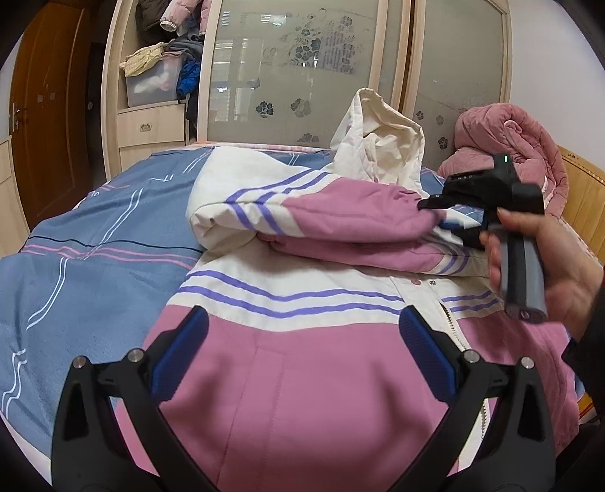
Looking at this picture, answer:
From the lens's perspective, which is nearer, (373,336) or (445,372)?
(445,372)

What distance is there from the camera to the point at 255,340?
16.0 centimetres

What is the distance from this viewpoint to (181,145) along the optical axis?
97.8 centimetres

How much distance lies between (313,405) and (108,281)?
22.9 centimetres

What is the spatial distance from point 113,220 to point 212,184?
236 millimetres

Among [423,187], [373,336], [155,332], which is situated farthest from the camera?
[423,187]

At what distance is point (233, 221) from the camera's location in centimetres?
20.6

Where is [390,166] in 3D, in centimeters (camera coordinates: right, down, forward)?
(22.6, -19.1, 55.5)

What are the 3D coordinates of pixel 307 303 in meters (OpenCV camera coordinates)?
(0.003, 0.057, 0.205)

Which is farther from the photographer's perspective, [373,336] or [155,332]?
[373,336]

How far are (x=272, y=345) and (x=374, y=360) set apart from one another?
7.9cm

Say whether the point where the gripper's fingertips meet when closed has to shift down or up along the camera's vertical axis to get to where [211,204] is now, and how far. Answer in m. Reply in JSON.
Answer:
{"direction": "up", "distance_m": 0.067}

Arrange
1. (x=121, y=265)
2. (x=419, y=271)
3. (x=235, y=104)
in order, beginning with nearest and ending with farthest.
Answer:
(x=121, y=265)
(x=419, y=271)
(x=235, y=104)

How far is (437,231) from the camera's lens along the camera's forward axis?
0.290 metres

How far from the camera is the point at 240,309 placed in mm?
183

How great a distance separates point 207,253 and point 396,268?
220mm

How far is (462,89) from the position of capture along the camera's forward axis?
0.900 m

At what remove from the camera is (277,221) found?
0.214 metres

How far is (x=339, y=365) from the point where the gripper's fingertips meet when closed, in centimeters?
6.5

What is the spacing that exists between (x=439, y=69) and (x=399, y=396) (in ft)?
4.656

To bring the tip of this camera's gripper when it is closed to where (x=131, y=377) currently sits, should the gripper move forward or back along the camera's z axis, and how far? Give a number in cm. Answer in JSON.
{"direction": "back", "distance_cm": 7.9}

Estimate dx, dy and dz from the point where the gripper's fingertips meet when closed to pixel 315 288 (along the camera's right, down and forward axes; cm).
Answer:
(1.2, 1.2, 9.4)

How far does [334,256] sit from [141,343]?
0.213 m

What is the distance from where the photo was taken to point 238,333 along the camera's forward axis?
0.162 metres

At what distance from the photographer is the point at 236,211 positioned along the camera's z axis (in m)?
0.203

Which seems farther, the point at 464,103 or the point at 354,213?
the point at 464,103

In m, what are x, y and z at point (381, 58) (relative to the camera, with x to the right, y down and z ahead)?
(0.371, -0.866, 0.813)
